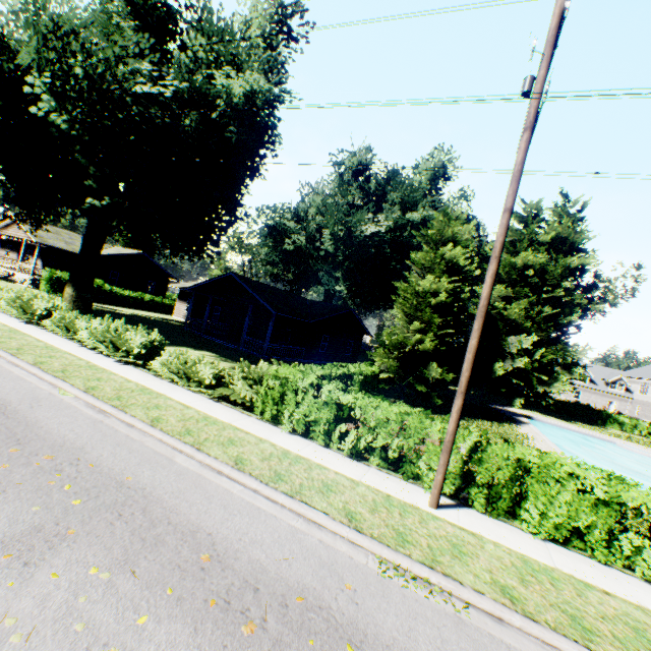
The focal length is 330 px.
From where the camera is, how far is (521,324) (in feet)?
116

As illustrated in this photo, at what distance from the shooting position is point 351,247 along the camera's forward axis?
34000mm

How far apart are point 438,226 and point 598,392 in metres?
56.7

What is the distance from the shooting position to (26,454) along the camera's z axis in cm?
570

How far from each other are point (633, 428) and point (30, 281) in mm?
67461

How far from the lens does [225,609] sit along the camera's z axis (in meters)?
3.76

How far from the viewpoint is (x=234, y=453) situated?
24.7 feet

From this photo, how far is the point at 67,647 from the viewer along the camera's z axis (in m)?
3.00

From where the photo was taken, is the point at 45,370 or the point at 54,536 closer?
the point at 54,536

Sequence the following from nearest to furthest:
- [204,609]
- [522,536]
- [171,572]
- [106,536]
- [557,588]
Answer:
[204,609], [171,572], [106,536], [557,588], [522,536]

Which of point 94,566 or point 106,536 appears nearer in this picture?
point 94,566

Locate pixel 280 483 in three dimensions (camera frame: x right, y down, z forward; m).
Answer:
(-0.93, 3.25, 6.68)

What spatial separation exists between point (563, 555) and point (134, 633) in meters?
7.79

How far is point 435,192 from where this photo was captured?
38344 mm

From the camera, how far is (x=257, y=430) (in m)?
9.29

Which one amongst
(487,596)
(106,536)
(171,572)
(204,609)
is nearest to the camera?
(204,609)

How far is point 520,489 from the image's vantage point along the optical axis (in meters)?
8.15

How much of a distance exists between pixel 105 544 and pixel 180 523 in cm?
100

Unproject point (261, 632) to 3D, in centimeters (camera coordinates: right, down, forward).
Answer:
(-71, 340, 361)

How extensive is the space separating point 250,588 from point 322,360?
1046 inches

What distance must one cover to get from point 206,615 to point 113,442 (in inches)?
179

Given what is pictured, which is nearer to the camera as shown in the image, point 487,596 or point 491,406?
point 487,596

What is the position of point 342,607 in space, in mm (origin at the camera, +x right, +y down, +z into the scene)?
(217, 3645, 4203)
